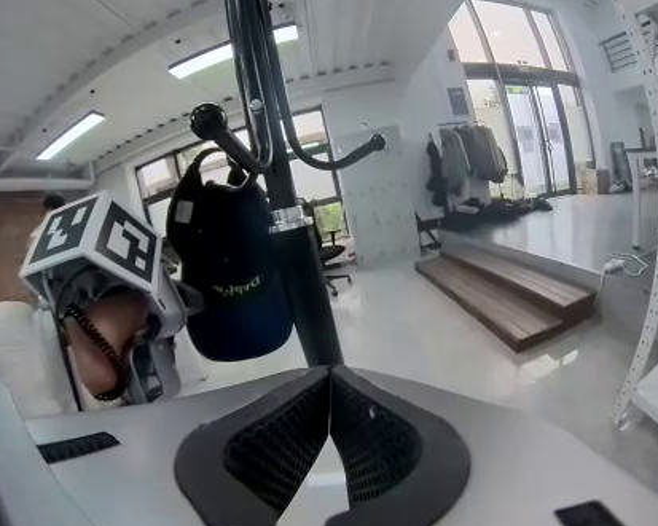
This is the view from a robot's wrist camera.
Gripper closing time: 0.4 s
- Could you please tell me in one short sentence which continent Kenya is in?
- Kenya is in Africa.
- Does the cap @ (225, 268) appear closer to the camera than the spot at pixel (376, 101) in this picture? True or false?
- true
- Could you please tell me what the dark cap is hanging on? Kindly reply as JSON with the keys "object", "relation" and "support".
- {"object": "dark cap", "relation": "hanging on", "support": "black coat stand"}
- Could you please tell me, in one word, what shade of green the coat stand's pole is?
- Black
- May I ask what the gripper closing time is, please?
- The gripper closing time is 0.4 s.
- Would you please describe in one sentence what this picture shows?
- A gripper points toward a black stand with headwear hanging from it, in a bright white room with large windows, clothes on a rack and a short set of steps in the background.
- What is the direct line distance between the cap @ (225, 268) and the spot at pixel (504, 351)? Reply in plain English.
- The vector from the cap @ (225, 268) to the spot at pixel (504, 351) has a length of 4.8 feet.
